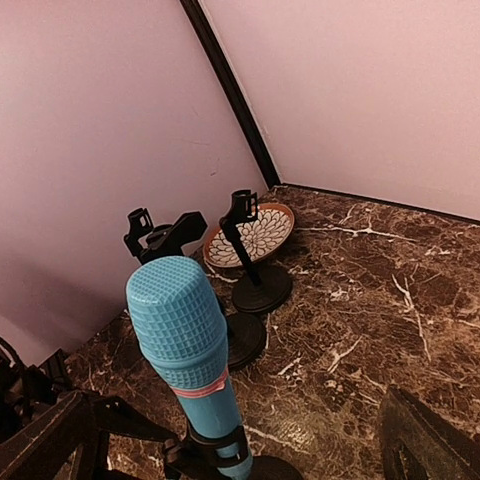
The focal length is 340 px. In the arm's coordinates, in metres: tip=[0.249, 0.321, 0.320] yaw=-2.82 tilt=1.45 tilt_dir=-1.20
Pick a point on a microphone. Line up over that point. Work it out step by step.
Microphone: at (173, 307)
Spot straight below the gripper: below the image
Error right in the image ≈ -0.027 m
Error up in the image ≈ 0.052 m
Image right, in the arm's axes = (cos(yaw), sin(yaw)) = (cos(-2.82), sin(-2.82)) = (-0.949, -0.316)
Image up, in the arm's axes = (-sin(yaw), cos(yaw)) = (0.316, -0.949)
Move = error right * image right + error up * image up = -0.027 * (-0.949, -0.316) + 0.052 * (0.316, -0.949) = (0.042, -0.041) m
Target = tip + move = (0.249, 0.321) + (0.042, -0.041) = (0.291, 0.280) m
Length of the move = sqrt(0.042^2 + (-0.041)^2) = 0.059 m
Lined up to begin with (within 0.02 m)? 0.059 >= 0.02, so no
